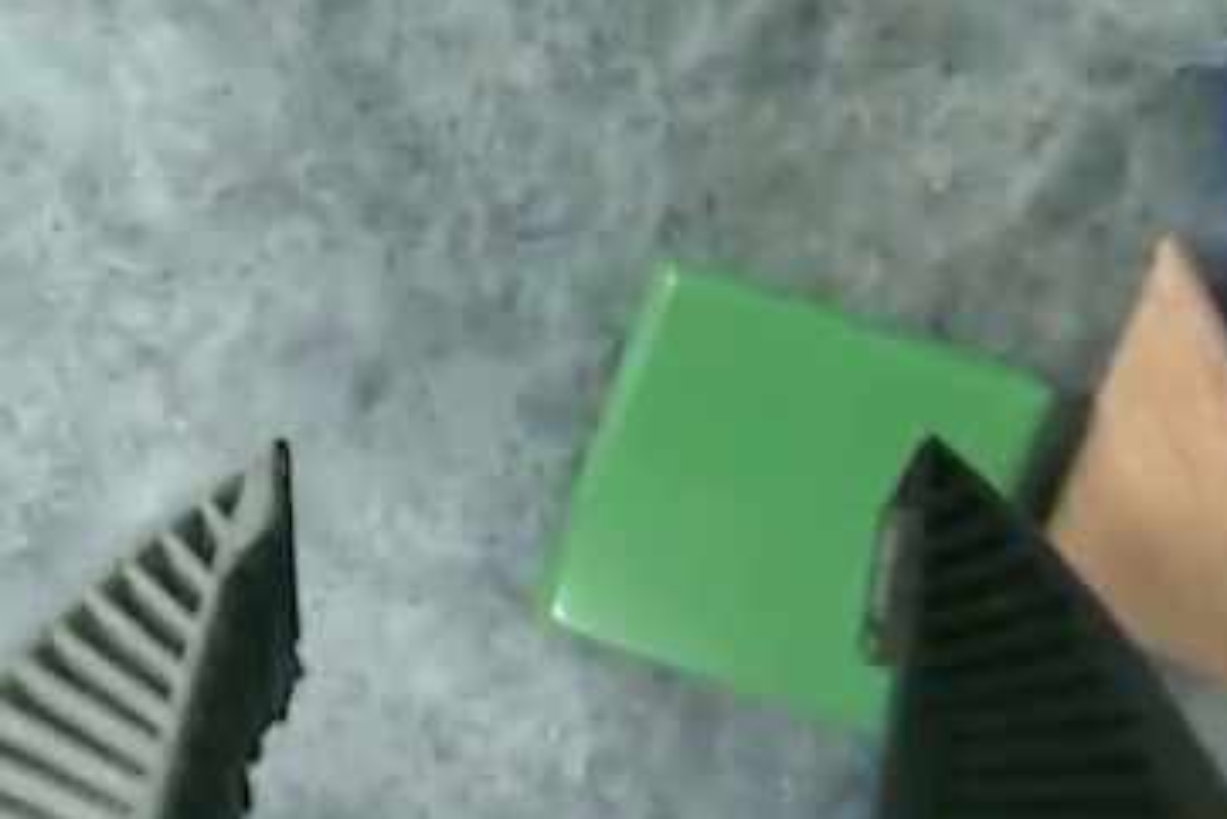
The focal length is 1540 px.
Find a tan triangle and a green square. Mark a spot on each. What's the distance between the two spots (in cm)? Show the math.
Tan triangle: pixel (1184, 514), depth ~ 11.9 cm
Green square: pixel (769, 416), depth ~ 12.1 cm
Gap in the image plane ~ 3.2 cm
Depth gap = 12.1 - 11.9 = 0.2 cm
Straight-line distance = sqrt(gap in the image plane**2 + depth gap**2) = sqrt(3.2**2 + 0.2**2) = 3.2 cm
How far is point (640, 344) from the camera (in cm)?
12.1
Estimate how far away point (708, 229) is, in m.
0.128
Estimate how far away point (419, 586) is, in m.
0.134
